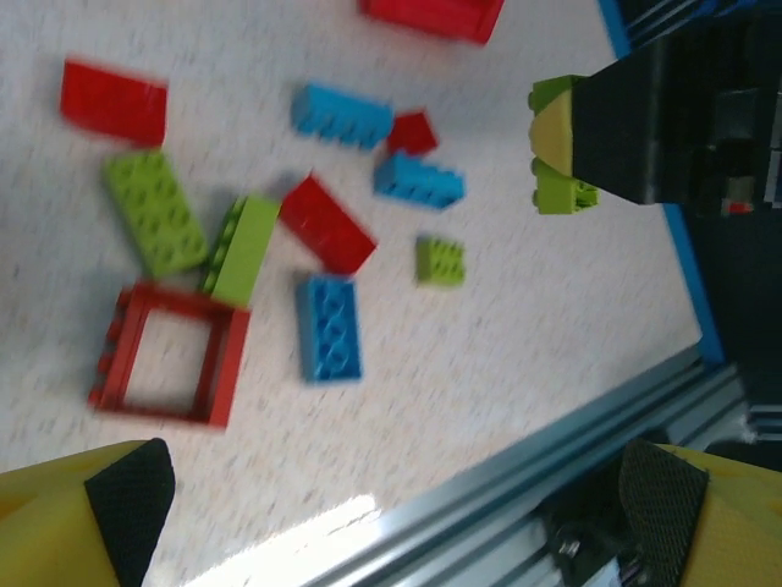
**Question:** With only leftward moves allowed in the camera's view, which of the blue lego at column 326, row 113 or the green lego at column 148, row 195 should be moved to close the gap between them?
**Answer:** The blue lego

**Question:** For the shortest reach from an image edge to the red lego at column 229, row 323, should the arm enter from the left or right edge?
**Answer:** Left

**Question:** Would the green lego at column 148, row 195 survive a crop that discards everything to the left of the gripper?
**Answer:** No

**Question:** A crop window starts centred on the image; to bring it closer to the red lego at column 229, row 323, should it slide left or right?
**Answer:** Left

